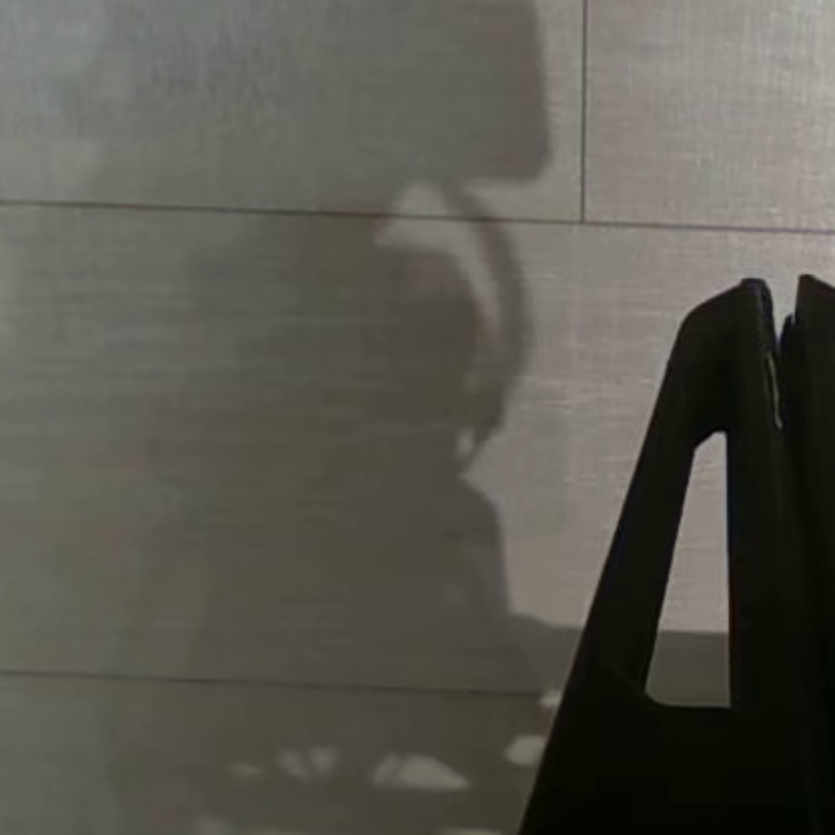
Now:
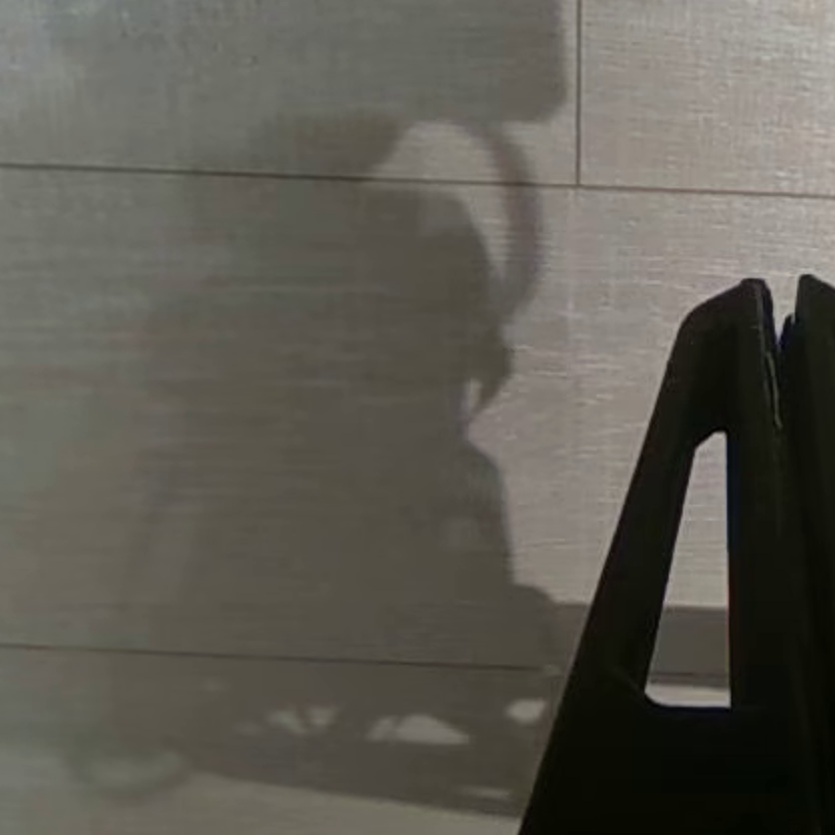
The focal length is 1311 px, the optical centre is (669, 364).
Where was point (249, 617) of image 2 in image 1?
[261, 644]
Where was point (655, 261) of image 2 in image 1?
[654, 293]
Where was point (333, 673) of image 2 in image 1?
[342, 700]
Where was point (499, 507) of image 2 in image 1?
[495, 542]
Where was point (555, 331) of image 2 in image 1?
[559, 360]
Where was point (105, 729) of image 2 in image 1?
[117, 757]
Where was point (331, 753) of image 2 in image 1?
[338, 781]
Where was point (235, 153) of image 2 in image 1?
[258, 191]
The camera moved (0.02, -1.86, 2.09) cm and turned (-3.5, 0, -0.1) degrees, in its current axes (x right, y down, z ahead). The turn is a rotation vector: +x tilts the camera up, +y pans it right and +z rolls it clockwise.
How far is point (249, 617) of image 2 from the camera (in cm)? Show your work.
Same point in image 1: (261, 644)
Lens distortion: small
Corrected for the turn = (261, 644) rotated by (3.5, 0, 0.1) degrees = (265, 561)
Parallax in y = 561 - 617 = -56 px
Pixels from centre = 561 - 364 = 197 px
Depth = (focal length × move down - pixels from centre × move ahead) / parallax = (1311 × (-1.86) - 197 × 2.09) / (-56) = (-2438.46 - 411.73) / (-56) = -2850.19 / (-56) = 50.9 cm
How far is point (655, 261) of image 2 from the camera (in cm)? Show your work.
Same point in image 1: (654, 293)
Lens distortion: small
Corrected for the turn = (654, 293) rotated by (3.5, 0, 0.1) degrees = (654, 212)
Parallax in y = 212 - 261 = -49 px
Pixels from centre = 212 - 364 = -152 px
Depth = (focal length × move down - pixels from centre × move ahead) / parallax = (1311 × (-1.86) - (-152) × 2.09) / (-49) = (-2438.46 - (-317.68)) / (-49) = -2120.78 / (-49) = 43.3 cm
